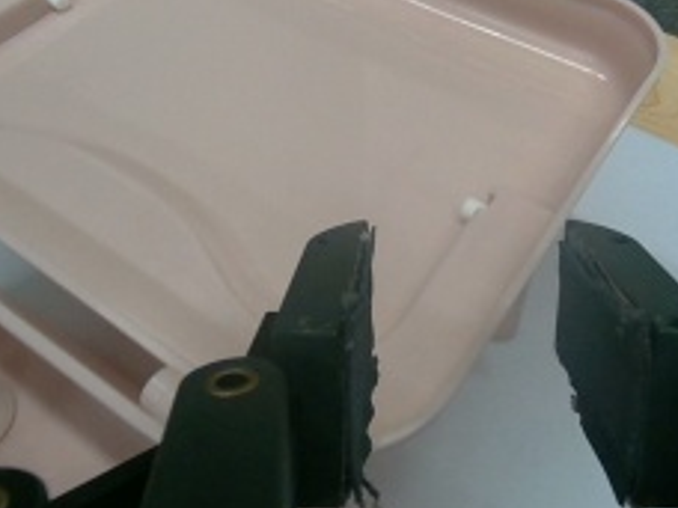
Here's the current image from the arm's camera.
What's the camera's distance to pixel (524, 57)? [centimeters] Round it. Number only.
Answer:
20
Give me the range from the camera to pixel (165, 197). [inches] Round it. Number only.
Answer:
7
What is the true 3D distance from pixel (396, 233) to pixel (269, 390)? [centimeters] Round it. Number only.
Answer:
10
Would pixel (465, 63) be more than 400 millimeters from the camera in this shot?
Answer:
No
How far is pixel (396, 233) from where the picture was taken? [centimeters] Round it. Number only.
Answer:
17
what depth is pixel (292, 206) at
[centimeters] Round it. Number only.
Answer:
18
